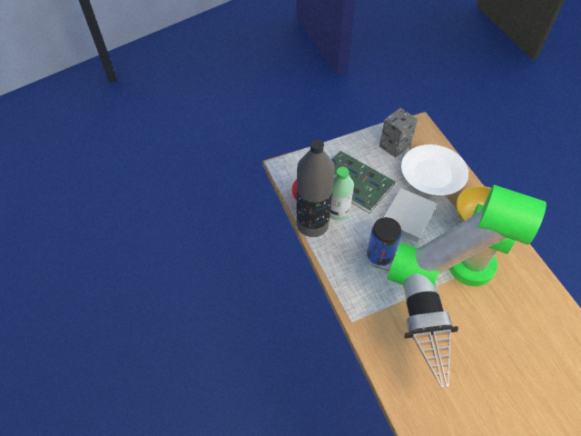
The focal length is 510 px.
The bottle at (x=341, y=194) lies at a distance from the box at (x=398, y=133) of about 0.29 metres.
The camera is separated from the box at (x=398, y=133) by 1.44 metres.
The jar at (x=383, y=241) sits 1.21 metres from the camera.
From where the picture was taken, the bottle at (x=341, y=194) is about 1.29 metres away.
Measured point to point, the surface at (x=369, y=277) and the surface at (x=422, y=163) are 0.42 metres apart.
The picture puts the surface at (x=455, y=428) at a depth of 1.08 metres.
